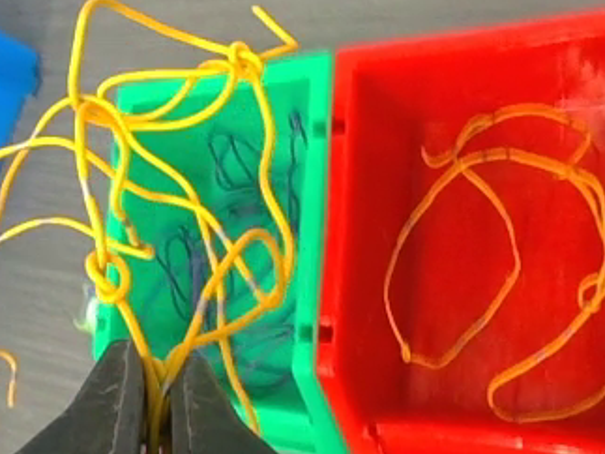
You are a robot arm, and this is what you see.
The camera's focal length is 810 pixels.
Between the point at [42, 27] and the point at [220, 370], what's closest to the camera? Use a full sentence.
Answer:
Between the point at [220, 370] and the point at [42, 27], the nearer to the camera turns out to be the point at [220, 370].
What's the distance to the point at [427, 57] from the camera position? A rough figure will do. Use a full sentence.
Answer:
The camera depth at the point at [427, 57] is 35 centimetres.
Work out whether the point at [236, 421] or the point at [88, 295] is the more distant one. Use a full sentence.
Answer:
As for the point at [236, 421] and the point at [88, 295], the farther away is the point at [88, 295].
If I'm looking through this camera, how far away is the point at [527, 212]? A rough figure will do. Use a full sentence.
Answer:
The point at [527, 212] has a depth from the camera of 39 centimetres.
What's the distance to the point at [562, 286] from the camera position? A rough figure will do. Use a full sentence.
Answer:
From the lens, the point at [562, 286] is about 38 centimetres away.
